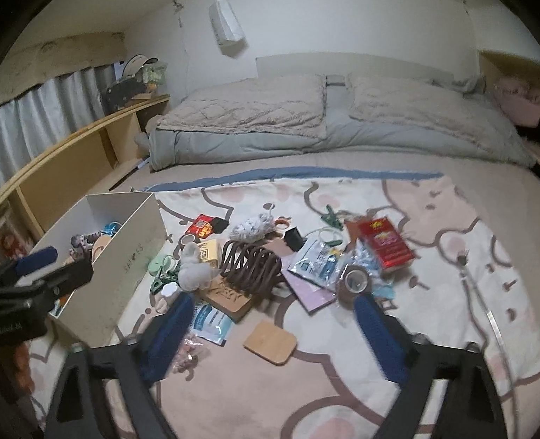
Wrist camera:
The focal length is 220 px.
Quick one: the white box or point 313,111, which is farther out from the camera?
Point 313,111.
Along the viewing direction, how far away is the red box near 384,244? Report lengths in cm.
27.1 cm.
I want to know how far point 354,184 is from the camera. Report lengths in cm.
44.8 cm.
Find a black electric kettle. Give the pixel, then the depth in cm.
I don't see any black electric kettle in this image.
